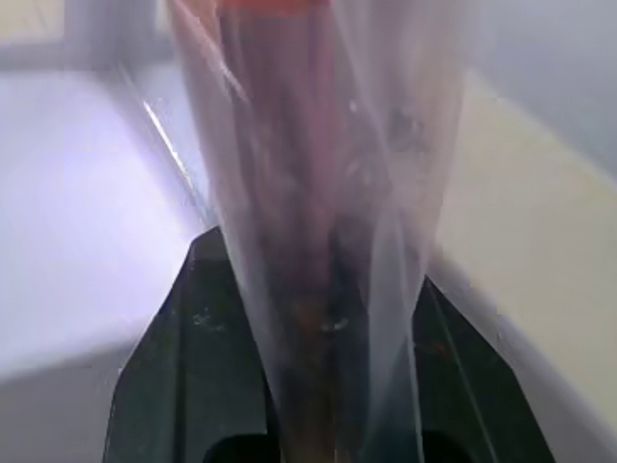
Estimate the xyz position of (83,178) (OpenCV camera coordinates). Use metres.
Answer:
(-0.071, -0.017, 0.202)

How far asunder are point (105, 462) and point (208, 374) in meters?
0.01

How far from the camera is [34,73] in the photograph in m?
0.24

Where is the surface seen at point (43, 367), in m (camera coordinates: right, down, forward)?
(-0.058, 0.030, 0.142)

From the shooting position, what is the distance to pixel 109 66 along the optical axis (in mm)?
256

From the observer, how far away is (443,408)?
0.07 metres

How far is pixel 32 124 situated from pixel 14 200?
1.69 inches

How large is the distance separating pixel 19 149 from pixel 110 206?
4.2 centimetres

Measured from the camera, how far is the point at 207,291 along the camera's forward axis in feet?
0.23

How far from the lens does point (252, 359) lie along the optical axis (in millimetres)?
66

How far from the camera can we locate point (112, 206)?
0.19m

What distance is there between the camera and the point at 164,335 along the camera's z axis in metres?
0.07

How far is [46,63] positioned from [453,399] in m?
0.23

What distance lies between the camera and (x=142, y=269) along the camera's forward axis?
6.94 inches

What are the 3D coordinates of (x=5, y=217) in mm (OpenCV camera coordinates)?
(-86, -4, 181)

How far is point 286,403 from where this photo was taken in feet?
0.23

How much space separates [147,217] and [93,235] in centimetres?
1.8
